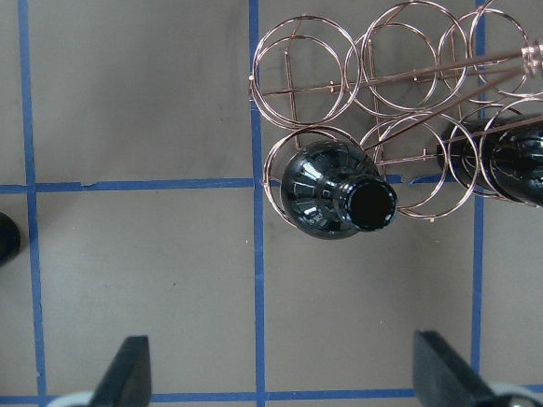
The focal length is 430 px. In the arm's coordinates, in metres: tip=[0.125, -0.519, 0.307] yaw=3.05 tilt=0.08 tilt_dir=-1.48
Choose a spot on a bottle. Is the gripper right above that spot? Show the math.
Bottle: pixel (336, 197)
Where the gripper would land: (262, 232)
Error right in the image ≈ 0.035 m
Error up in the image ≈ 0.049 m
Image right, in the arm's axes = (cos(yaw), sin(yaw)) = (cos(3.05), sin(3.05)) = (-0.996, 0.091)
Image up, in the arm's axes = (-sin(yaw), cos(yaw)) = (-0.091, -0.996)
Move = error right × image right + error up × image up = 0.035 × (-0.996, 0.091) + 0.049 × (-0.091, -0.996) = (-0.039, -0.046) m
New position = tip + move = (0.125, -0.519) + (-0.039, -0.046) = (0.086, -0.565) m
Length of the move = √((-0.039)² + (-0.046)²) = 0.060 m
Lined up (within 0.02 m)? 0.060 ≥ 0.02, so no
